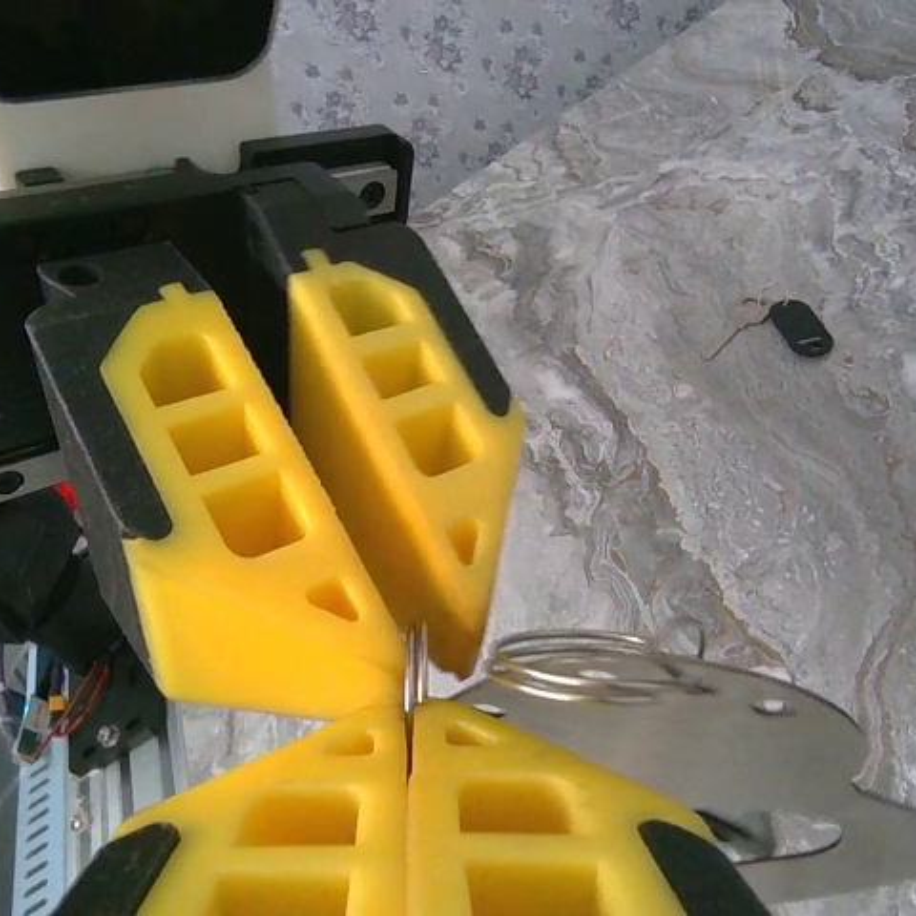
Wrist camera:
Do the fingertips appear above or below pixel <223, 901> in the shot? above
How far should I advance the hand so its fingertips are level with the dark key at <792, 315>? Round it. around 35cm
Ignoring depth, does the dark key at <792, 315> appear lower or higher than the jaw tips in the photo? higher
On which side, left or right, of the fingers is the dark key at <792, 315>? right
